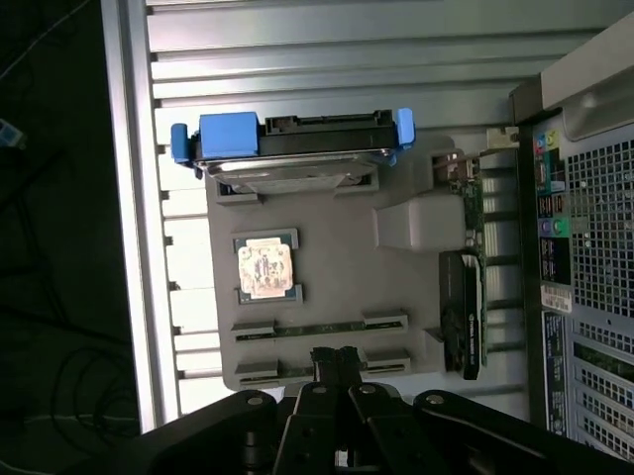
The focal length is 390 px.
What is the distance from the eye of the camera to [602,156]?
252 mm

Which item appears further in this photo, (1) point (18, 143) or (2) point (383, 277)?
(1) point (18, 143)

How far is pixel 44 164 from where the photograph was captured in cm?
110.7

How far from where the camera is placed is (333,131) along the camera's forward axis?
0.604 ft

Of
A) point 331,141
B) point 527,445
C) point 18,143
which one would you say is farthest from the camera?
point 18,143

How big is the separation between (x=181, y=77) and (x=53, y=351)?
44.94 inches

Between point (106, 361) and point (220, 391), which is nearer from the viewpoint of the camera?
point (220, 391)

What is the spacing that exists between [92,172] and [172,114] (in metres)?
0.937

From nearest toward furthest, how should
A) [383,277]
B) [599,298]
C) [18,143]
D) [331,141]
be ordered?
[331,141]
[599,298]
[383,277]
[18,143]

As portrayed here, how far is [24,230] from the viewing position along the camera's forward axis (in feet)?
3.651

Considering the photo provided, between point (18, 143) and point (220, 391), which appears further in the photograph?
point (18, 143)

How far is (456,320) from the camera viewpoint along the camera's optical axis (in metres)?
0.283

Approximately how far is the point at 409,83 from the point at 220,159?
221 millimetres

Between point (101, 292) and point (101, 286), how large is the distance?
1.8 centimetres

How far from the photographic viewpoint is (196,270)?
0.335 meters

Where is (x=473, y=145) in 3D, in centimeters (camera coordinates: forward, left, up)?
(34.0, -13.7, 8.4)

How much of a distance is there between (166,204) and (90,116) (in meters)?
0.984

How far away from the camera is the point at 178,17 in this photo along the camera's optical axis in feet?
1.077

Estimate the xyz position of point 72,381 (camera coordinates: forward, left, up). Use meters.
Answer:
(1.149, 0.724, -0.415)

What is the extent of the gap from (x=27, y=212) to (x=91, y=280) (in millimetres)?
268

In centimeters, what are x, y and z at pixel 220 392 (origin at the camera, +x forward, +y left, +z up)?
(34.1, 8.4, -13.2)

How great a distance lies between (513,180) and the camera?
0.344 meters

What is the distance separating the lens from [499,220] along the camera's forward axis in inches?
13.60
